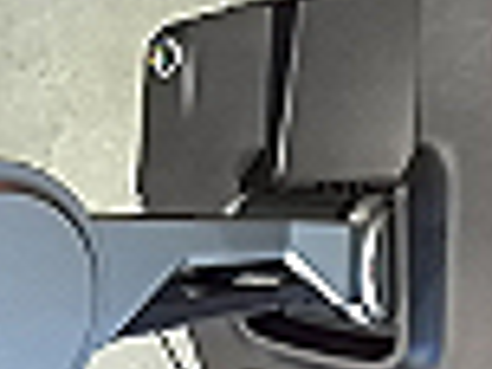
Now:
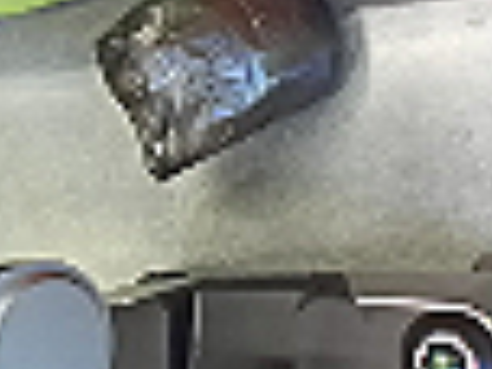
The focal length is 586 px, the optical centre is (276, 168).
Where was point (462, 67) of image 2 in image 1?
out of view
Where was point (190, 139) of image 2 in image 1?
out of view
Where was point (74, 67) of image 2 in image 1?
out of view
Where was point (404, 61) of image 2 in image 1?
out of view
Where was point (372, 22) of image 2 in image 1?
out of view
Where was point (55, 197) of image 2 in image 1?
out of view
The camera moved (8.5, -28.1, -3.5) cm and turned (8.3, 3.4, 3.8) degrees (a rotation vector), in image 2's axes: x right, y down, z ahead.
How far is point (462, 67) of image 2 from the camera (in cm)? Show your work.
In image 1: out of view, so can't triangulate
Depth: about 82.7 cm
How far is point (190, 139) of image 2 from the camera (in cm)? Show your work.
In image 1: out of view, so can't triangulate
Depth: about 82.0 cm
